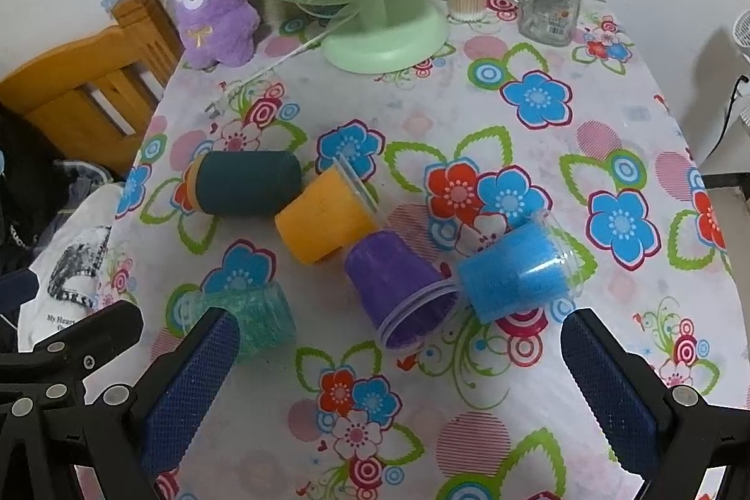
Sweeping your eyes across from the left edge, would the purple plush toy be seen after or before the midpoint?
Before.
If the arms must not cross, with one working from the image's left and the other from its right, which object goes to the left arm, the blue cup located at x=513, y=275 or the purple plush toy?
The purple plush toy.
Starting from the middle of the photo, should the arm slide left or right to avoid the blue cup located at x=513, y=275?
Left.
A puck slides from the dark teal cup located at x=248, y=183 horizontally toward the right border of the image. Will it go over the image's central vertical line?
Yes.
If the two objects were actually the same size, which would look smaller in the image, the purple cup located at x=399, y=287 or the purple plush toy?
The purple plush toy.
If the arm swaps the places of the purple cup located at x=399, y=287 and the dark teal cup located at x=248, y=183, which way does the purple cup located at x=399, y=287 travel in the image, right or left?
Left.
